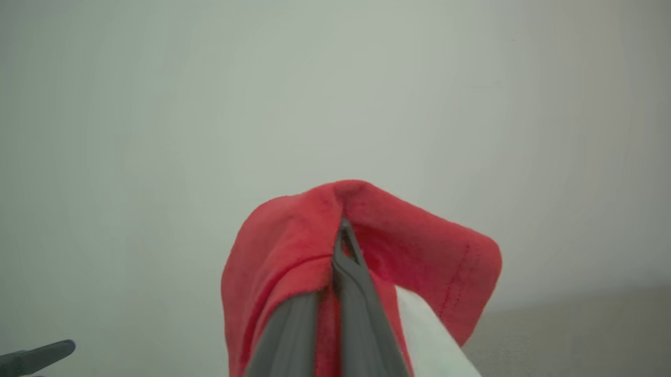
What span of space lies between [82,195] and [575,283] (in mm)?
1268

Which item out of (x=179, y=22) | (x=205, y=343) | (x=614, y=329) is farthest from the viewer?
(x=205, y=343)

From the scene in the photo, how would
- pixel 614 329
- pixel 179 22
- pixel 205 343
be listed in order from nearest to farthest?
pixel 614 329, pixel 179 22, pixel 205 343

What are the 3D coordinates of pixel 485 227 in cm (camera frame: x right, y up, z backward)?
(37.3, -4.5, -62.8)

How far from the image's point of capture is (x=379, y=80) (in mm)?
573

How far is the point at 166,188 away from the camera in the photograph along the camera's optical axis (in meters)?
0.584

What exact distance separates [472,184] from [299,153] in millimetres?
420

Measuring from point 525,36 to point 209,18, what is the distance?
27.97 inches

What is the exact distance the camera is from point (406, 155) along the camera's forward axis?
1.970 feet

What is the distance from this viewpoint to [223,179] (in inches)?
23.18

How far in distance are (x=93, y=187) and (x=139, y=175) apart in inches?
4.53

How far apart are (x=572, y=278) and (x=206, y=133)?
999mm

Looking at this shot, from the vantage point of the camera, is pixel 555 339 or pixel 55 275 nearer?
pixel 555 339

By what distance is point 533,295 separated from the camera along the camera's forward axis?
66.2 cm

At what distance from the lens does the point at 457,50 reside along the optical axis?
0.568 m

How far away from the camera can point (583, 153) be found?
61.3 cm

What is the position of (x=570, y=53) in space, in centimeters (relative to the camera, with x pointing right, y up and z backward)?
(56.1, 37.4, -57.5)

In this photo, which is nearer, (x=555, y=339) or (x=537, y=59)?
(x=555, y=339)

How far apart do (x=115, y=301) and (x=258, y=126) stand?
1.810 feet

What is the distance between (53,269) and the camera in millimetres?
590

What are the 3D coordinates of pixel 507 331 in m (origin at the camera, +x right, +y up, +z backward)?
(0.314, -0.223, -0.455)

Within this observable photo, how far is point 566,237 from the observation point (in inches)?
25.36
